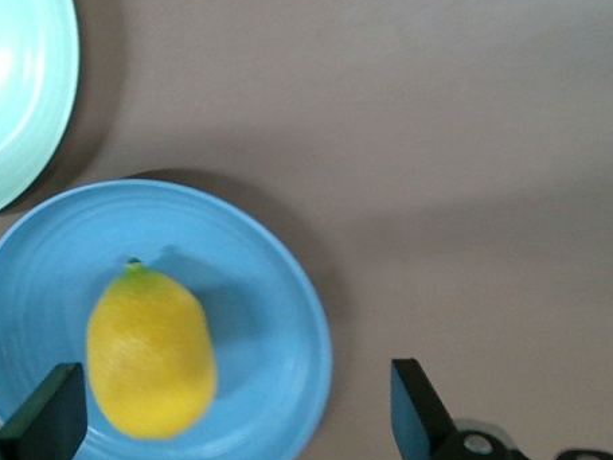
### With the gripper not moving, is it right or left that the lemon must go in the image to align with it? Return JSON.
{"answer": "right"}

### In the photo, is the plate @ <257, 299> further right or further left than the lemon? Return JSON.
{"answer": "right"}

